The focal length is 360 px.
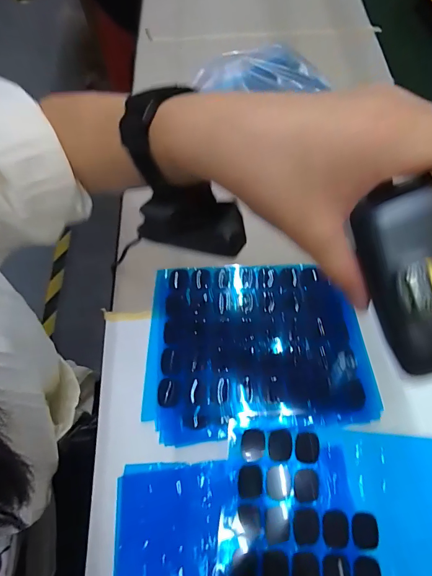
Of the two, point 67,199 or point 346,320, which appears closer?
point 67,199

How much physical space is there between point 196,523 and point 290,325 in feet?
0.590

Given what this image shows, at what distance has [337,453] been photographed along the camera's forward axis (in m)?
0.290

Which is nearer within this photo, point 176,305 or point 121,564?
point 121,564

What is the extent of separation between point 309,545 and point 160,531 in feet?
0.375

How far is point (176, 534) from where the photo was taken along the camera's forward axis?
11.08 inches

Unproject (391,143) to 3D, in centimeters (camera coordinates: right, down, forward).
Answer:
(5.9, -4.8, 11.5)

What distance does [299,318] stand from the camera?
1.125ft

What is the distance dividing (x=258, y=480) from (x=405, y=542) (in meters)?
0.119

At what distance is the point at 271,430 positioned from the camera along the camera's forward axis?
0.992 ft

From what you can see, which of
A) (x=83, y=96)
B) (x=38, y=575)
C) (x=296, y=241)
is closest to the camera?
(x=296, y=241)

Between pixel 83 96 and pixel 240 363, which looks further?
pixel 240 363

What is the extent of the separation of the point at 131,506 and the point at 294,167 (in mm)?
286

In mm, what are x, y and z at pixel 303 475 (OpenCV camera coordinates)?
(72, 153, 287)

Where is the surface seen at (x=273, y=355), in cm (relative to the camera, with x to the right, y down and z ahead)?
(5.4, 6.3, 33.1)

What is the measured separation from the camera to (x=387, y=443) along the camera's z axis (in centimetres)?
28.8

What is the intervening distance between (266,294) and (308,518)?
0.193 m

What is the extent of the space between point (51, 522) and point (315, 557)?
25.1 centimetres

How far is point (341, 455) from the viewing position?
0.289m

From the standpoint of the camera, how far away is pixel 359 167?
122 mm

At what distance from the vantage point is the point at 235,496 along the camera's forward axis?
0.938 ft

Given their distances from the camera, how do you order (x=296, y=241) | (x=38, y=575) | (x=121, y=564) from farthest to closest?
(x=38, y=575) > (x=121, y=564) > (x=296, y=241)

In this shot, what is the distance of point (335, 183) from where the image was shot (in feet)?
0.420
